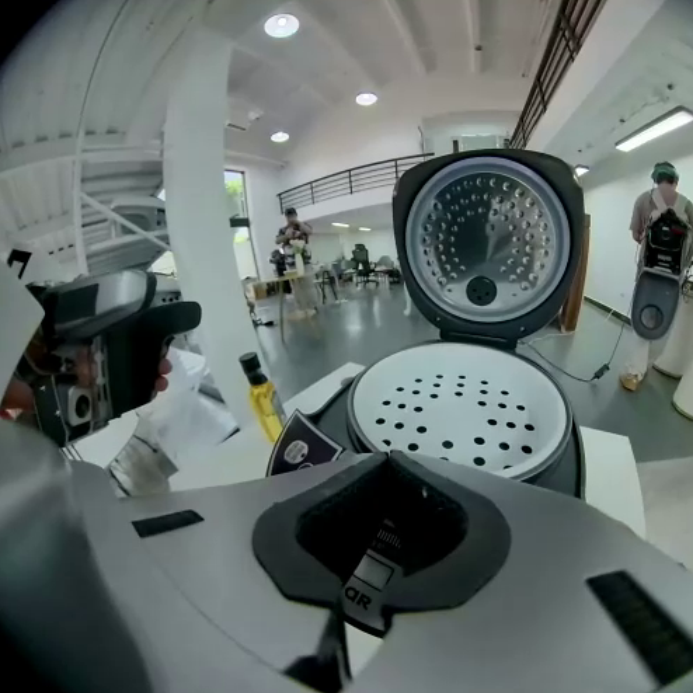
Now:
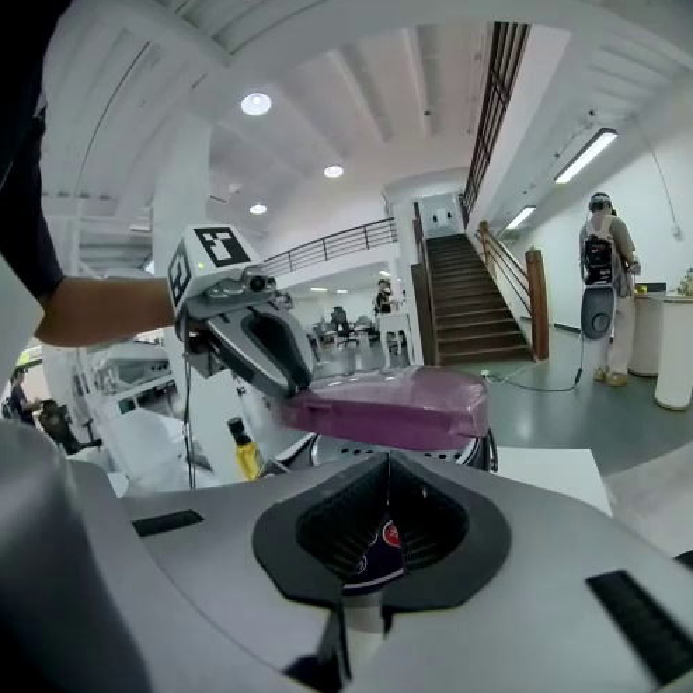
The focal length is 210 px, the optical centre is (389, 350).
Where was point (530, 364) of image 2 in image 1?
[556, 332]
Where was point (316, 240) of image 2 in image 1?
[341, 172]
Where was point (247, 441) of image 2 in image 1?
[263, 380]
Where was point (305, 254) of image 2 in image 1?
[328, 186]
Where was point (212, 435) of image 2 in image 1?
[225, 369]
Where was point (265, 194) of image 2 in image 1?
[289, 121]
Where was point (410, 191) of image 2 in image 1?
[450, 128]
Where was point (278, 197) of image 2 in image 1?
[303, 124]
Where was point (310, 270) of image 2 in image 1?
[333, 203]
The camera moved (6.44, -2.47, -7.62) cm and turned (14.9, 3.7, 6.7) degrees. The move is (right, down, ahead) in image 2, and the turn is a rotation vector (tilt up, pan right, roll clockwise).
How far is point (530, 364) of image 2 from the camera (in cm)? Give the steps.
Match in image 1: (556, 332)
Lens distortion: too large to triangulate
Depth ≈ 216.3 cm
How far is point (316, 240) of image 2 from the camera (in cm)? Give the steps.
Match in image 1: (341, 172)
Lens distortion: too large to triangulate
Depth ≈ 634.4 cm
